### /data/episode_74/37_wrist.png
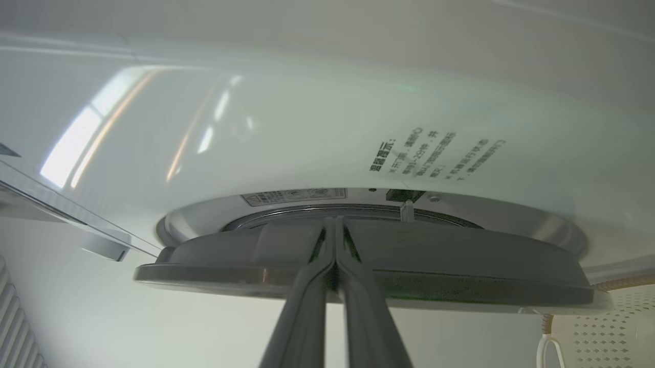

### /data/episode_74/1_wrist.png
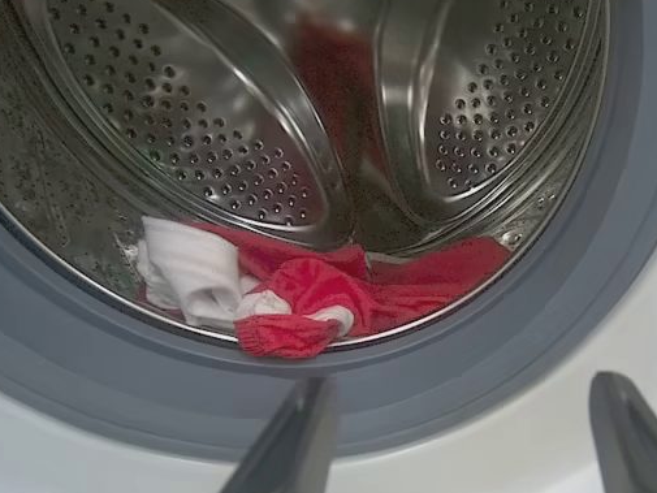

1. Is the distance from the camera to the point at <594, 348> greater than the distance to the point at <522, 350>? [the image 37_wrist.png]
nope
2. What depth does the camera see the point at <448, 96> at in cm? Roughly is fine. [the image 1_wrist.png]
53 cm
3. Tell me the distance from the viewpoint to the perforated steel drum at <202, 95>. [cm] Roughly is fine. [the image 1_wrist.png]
57 cm
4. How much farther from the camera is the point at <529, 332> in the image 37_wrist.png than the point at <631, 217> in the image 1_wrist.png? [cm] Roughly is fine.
37 cm
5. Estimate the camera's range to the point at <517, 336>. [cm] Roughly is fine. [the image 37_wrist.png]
63 cm
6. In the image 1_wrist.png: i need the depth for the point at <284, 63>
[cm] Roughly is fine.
54 cm
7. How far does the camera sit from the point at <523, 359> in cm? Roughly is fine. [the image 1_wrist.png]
27 cm
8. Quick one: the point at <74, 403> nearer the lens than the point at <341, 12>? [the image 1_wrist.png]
yep
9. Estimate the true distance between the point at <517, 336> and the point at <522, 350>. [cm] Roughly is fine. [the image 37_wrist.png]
4 cm
